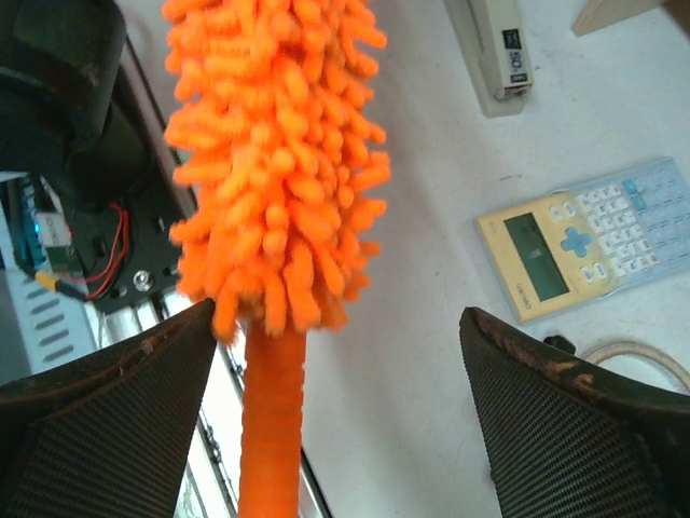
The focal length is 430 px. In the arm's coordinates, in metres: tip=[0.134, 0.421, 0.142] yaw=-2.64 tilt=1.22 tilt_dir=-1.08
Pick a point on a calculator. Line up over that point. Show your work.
Calculator: at (602, 236)
Where the gripper would land: (338, 318)
Error right in the picture ≈ 0.182 m
Error up in the picture ≈ 0.084 m
Picture right, in the arm's axes = (cos(yaw), sin(yaw)) = (cos(-2.64), sin(-2.64)) = (-0.877, -0.481)
Picture up, in the arm's axes = (-sin(yaw), cos(yaw)) = (0.481, -0.877)
Move = error right · picture right + error up · picture up = 0.182 · (-0.877, -0.481) + 0.084 · (0.481, -0.877) = (-0.119, -0.161) m
Goal = tip + move = (0.134, 0.421) + (-0.119, -0.161) = (0.015, 0.260) m
Length of the move = √((-0.119)² + (-0.161)²) = 0.200 m
Already lined up (within 0.02 m)? 0.200 ≥ 0.02, so no
